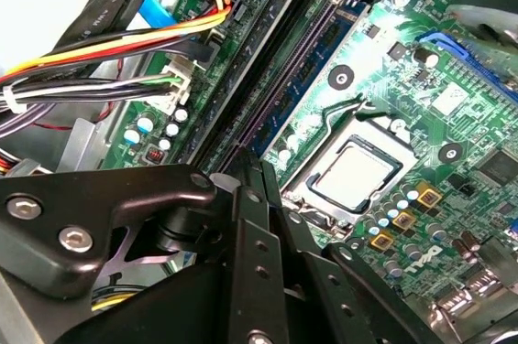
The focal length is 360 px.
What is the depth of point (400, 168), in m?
0.190
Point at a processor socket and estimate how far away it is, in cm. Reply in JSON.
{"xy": [358, 165], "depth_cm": 18.9}
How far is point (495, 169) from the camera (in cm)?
19.3
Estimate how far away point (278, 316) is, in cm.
7.5
